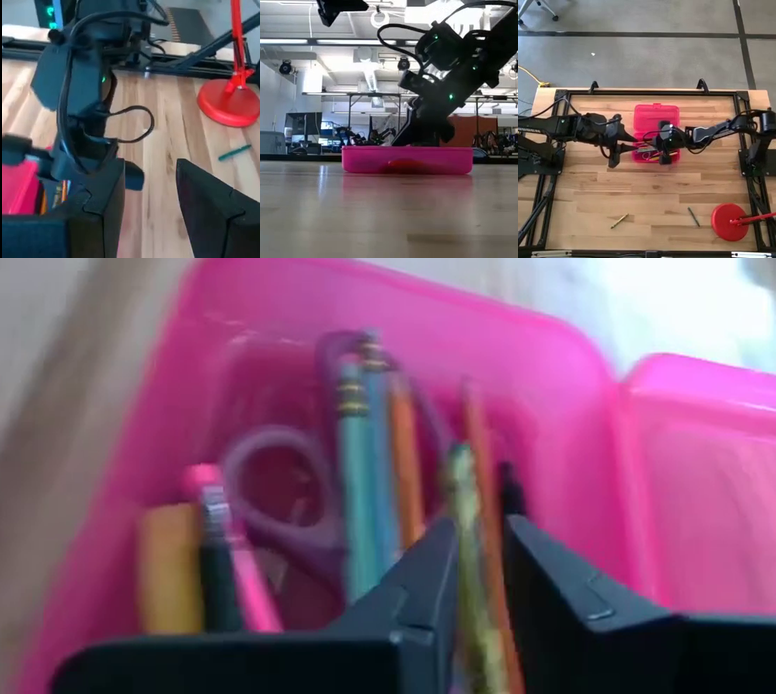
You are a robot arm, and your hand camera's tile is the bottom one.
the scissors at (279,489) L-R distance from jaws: left 6 cm
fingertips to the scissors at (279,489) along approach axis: 4 cm
